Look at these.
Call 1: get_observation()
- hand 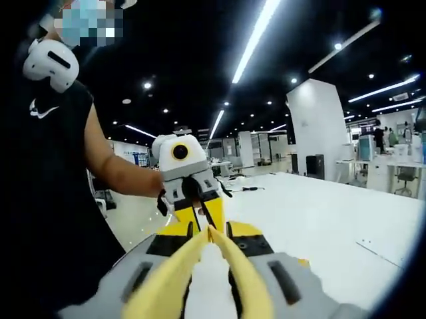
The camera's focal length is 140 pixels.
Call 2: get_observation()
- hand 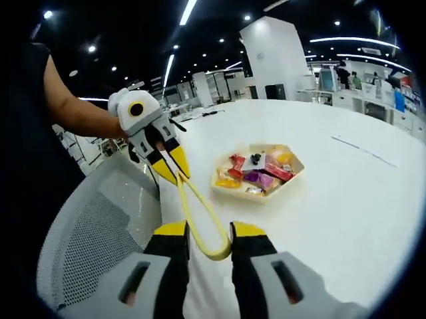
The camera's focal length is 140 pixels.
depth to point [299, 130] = 0.47 m
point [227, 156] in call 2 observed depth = 0.38 m
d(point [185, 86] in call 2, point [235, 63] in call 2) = 2.55 m
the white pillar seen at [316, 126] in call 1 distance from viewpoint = 2.26 m
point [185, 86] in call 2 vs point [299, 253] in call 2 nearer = Point [299, 253] in call 2
